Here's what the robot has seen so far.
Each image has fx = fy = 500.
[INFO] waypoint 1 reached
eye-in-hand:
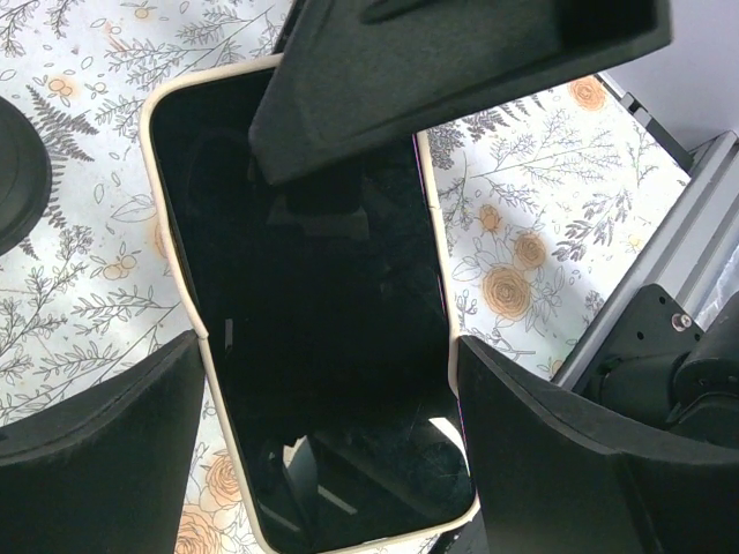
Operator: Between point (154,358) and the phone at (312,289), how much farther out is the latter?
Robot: by 21 millimetres
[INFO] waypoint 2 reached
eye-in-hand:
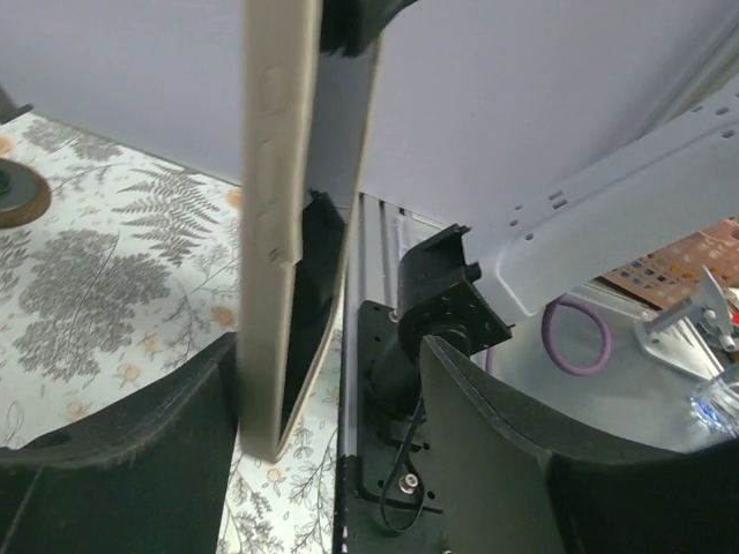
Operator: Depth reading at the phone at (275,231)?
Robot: 99 millimetres.
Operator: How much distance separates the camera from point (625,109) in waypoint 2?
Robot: About 607 millimetres.
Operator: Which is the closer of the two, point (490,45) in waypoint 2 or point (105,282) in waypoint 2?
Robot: I'd say point (105,282) in waypoint 2.
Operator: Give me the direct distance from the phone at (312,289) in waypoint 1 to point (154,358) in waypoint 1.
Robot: Roughly 45 millimetres in a straight line.
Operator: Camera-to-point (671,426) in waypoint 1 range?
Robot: 267 millimetres.
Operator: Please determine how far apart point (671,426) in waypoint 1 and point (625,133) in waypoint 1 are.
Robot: That's roughly 284 millimetres.
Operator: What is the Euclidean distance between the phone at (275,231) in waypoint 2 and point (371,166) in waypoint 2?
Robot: About 561 millimetres, straight-line.
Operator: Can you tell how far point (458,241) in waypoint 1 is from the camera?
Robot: About 359 millimetres from the camera.
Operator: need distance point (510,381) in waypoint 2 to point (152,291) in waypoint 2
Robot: Close to 356 millimetres.
